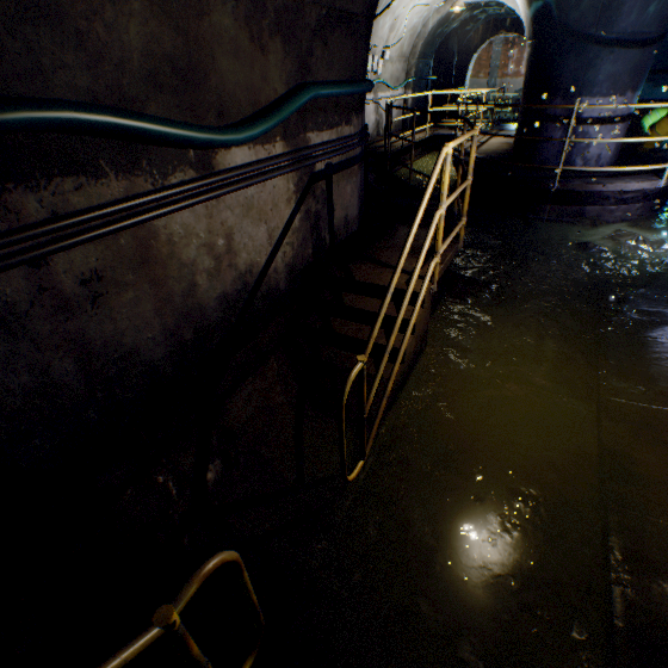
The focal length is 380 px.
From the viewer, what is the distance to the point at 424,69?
15.3m

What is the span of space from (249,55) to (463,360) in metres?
3.46

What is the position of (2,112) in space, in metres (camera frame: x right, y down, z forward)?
(-1.35, -0.91, 1.63)

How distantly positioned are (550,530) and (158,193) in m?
3.48

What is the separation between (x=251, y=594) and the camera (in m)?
1.79

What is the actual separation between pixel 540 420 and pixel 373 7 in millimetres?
4870

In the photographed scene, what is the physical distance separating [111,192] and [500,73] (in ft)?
120

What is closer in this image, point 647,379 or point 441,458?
point 441,458

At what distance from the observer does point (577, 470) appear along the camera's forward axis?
3031mm

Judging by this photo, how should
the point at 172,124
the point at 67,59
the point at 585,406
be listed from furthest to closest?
the point at 585,406
the point at 172,124
the point at 67,59

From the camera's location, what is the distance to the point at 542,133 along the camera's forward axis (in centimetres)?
788

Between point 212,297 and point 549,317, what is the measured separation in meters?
4.24

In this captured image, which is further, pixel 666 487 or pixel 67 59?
pixel 666 487

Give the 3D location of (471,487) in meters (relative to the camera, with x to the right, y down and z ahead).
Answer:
(1.10, 1.21, 2.97)

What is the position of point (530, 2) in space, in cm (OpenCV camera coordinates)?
(374, -629, 714)

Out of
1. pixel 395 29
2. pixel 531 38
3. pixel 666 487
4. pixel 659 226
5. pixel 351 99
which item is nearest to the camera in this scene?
pixel 666 487

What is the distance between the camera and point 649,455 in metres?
2.94

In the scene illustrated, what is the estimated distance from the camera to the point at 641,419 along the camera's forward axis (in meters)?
3.25

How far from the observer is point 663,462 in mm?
2870

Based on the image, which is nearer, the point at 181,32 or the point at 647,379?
the point at 181,32

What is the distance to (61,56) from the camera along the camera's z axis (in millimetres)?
1853

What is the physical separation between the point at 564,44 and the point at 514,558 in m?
8.75

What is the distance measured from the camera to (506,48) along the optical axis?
2859 centimetres
